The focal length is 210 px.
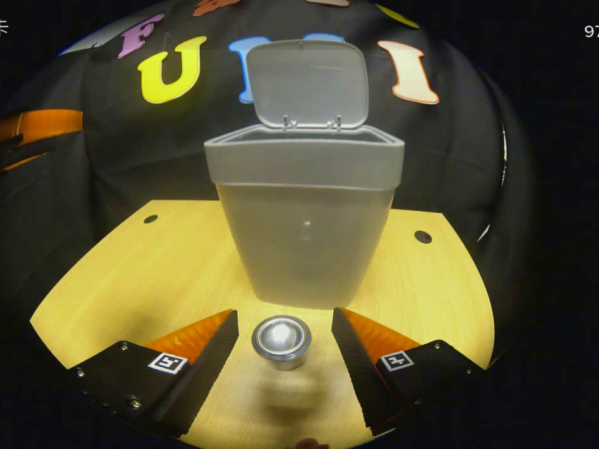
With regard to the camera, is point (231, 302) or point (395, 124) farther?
point (395, 124)

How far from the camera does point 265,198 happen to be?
18.2 centimetres

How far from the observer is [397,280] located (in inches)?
14.23

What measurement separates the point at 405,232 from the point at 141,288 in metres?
0.68

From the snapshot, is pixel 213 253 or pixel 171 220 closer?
pixel 213 253

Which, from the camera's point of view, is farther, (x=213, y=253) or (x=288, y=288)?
(x=213, y=253)

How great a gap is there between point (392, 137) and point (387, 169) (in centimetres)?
6.9

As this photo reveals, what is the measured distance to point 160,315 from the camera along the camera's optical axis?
26.6cm

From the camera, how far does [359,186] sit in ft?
0.54

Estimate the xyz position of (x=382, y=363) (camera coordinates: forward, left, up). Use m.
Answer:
(0.065, -0.040, -0.073)

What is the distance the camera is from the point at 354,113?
0.27 meters

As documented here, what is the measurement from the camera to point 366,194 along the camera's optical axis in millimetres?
170

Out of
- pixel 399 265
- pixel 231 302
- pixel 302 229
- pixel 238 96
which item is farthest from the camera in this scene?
pixel 238 96

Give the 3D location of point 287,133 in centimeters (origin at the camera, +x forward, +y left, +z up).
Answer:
(29.4, 1.8, 16.8)

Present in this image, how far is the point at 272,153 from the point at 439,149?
2.069ft

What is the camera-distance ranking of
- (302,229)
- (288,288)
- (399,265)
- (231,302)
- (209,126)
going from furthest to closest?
(209,126) > (399,265) > (231,302) > (288,288) > (302,229)

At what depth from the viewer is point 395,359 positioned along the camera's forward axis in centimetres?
6.5

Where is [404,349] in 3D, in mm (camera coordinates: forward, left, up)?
(78, -60, -78)

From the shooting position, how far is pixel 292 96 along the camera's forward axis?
26.1cm

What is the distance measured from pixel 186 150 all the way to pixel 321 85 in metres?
0.54

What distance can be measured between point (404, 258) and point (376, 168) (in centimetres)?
35.1

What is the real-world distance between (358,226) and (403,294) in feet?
0.82

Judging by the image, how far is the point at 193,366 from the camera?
0.06m
